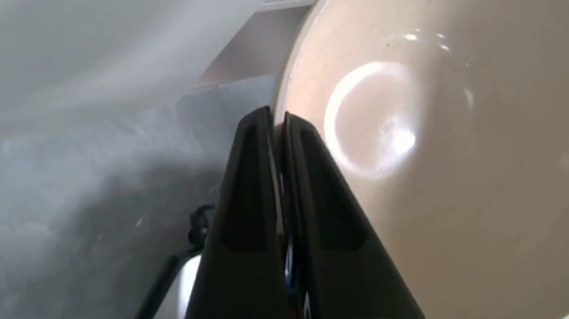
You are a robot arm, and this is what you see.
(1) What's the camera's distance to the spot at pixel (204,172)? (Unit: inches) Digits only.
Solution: 32.0
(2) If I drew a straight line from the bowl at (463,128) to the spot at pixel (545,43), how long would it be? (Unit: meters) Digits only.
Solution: 0.045
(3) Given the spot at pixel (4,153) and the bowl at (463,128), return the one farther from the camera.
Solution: spot at pixel (4,153)
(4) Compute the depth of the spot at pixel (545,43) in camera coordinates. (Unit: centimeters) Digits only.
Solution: 16.8
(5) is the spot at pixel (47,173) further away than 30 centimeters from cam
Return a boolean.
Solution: true
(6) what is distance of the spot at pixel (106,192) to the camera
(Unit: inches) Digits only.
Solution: 28.1
